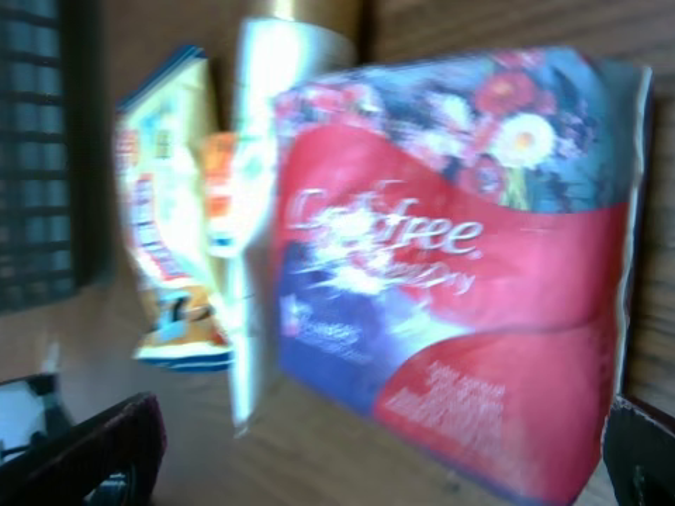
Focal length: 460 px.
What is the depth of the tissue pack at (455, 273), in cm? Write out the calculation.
Real size ≈ 11.2 cm
Opposite edges: (449, 461), (464, 57)
Size in pixels = sqrt((464 - 449)^2 + (461 - 57)^2) = 404 px
Depth = focal length * real size / size in pixels = 460 * 11.2 / 404 = 12.8 cm
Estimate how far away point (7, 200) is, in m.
0.43
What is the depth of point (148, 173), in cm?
31.4
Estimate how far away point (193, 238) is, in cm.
30.0
